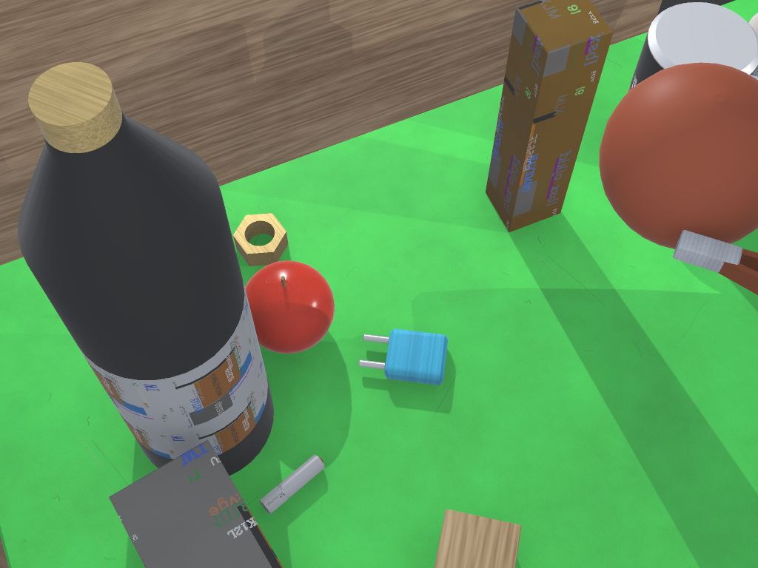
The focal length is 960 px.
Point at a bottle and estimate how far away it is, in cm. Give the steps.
Pixel: (143, 272)
Opposite edges: (62, 320), (227, 218)
Apparent span = sqrt((227 - 62)**2 + (320 - 218)**2) = 194 px
True span ~ 8.6 cm
Distance from the camera = focal length * true span / apparent span = 960 * 8.6 / 194 = 42.6 cm
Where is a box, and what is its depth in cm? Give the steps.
Pixel: (545, 106)
Opposite edges: (500, 107), (586, 122)
Apparent span = sqrt((586 - 500)**2 + (122 - 107)**2) = 87 px
True span ~ 5.5 cm
Distance from the camera = focal length * true span / apparent span = 960 * 5.5 / 87 = 60.7 cm
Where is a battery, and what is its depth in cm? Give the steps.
Pixel: (292, 484)
Opposite edges: (264, 508), (321, 459)
Apparent span = sqrt((321 - 264)**2 + (508 - 459)**2) = 75 px
True span ~ 4.5 cm
Distance from the camera = focal length * true span / apparent span = 960 * 4.5 / 75 = 57.6 cm
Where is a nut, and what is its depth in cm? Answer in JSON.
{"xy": [255, 228], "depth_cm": 67.9}
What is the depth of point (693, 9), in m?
0.645
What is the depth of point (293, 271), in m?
0.608
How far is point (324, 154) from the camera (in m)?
0.722
